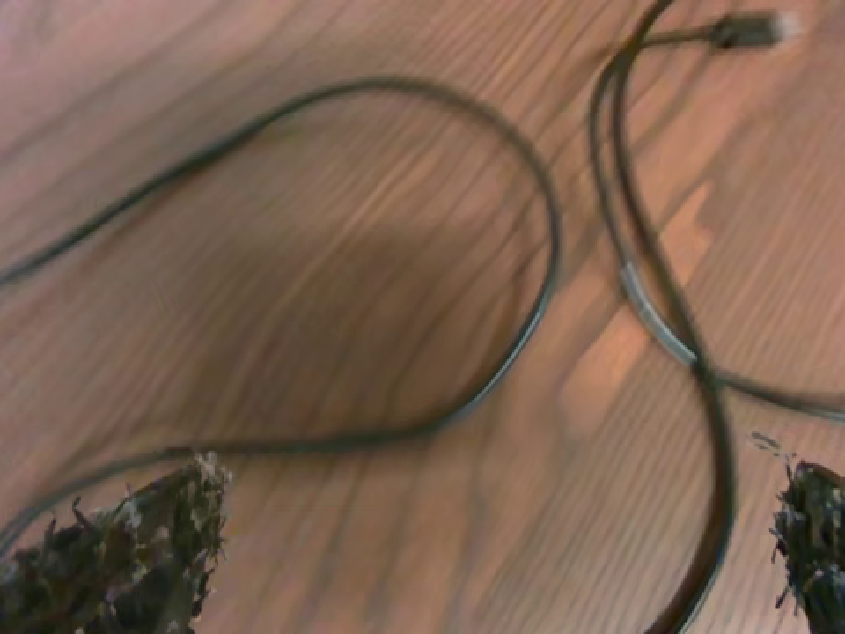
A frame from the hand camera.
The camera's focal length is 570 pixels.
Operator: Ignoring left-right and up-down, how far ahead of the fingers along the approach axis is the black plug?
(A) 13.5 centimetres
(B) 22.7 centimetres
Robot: (B) 22.7 centimetres
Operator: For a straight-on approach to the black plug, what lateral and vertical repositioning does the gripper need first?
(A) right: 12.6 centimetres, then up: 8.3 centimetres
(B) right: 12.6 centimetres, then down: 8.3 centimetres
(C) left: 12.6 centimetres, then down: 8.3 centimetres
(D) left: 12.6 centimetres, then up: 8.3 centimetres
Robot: (A) right: 12.6 centimetres, then up: 8.3 centimetres
